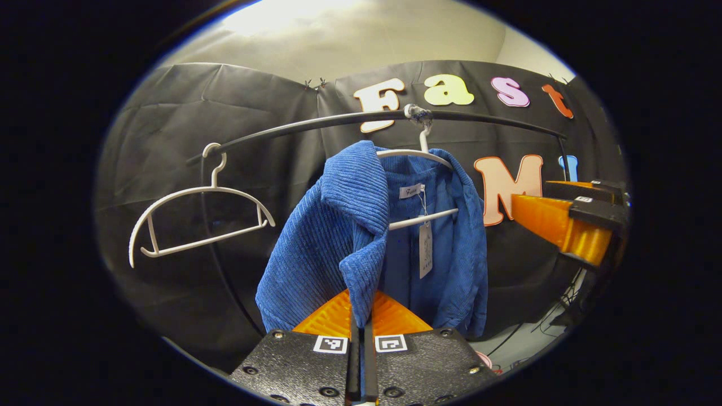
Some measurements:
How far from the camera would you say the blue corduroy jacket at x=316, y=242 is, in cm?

About 12.6 centimetres from the camera.

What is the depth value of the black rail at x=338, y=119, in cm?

Estimated at 22.3 centimetres.

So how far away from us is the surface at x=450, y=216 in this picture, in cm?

26.0 centimetres.

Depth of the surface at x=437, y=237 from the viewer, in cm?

Roughly 25.8 centimetres from the viewpoint.

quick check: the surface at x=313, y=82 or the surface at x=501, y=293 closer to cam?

The surface at x=501, y=293 is closest.

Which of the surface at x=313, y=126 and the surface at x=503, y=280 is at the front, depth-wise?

The surface at x=313, y=126, by the look of it.

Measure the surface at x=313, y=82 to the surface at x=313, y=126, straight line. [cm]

Somewhere around 125.7 centimetres.

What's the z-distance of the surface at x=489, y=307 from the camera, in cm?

Its depth is about 53.4 centimetres.

